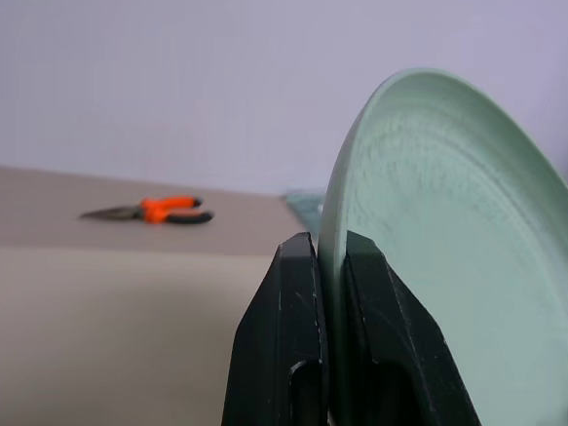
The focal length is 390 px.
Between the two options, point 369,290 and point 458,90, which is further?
point 458,90

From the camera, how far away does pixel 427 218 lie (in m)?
0.155

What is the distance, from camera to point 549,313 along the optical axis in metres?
0.194

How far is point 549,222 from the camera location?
20.7 centimetres

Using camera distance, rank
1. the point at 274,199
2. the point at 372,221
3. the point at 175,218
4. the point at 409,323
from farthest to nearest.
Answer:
the point at 274,199 → the point at 175,218 → the point at 372,221 → the point at 409,323

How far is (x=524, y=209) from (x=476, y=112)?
0.207 feet

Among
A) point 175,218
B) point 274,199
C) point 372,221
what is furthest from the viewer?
point 274,199

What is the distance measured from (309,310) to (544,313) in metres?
0.182

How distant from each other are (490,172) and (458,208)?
38 mm

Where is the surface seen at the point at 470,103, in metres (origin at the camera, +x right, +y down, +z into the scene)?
(0.086, -0.051, 0.177)

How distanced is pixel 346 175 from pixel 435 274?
8.0cm

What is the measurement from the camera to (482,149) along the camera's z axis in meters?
0.190

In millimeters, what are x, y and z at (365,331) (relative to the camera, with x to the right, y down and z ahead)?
(13, 20, 63)

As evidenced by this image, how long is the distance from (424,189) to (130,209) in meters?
0.429

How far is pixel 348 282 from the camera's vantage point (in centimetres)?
7.3

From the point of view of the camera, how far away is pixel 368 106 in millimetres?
119

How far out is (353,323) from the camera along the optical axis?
0.221 ft

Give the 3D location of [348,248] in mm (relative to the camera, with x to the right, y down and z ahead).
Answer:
(13, 7, 80)

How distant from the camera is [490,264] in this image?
0.583ft

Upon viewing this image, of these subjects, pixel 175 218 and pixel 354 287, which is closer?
pixel 354 287

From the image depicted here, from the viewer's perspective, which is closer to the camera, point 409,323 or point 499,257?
point 409,323

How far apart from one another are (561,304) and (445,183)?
0.334 ft

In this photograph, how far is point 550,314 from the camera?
194 millimetres
